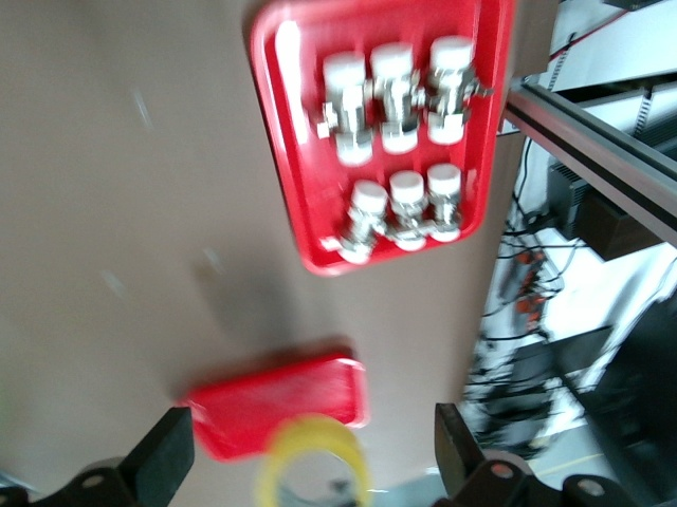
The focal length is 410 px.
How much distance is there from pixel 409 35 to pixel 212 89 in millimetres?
208

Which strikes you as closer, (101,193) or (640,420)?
(101,193)

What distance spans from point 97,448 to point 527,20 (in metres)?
0.972

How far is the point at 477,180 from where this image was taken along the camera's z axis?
0.541 m

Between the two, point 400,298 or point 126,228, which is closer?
point 126,228

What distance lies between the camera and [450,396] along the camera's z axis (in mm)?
994

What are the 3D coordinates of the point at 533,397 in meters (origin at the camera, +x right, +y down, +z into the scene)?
(0.513, 0.374, 1.089)

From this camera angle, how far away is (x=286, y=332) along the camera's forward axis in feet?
2.248

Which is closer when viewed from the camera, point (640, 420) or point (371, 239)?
point (371, 239)

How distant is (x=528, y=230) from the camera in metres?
0.661

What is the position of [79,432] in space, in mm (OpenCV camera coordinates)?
(-471, 314, 730)

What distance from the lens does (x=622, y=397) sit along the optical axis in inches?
36.83

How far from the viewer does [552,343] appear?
931 millimetres

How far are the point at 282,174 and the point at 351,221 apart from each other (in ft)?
0.358

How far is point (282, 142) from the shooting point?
0.444 m

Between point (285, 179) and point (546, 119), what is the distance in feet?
0.981

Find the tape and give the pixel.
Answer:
(314, 465)

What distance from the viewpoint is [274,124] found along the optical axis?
1.405 ft
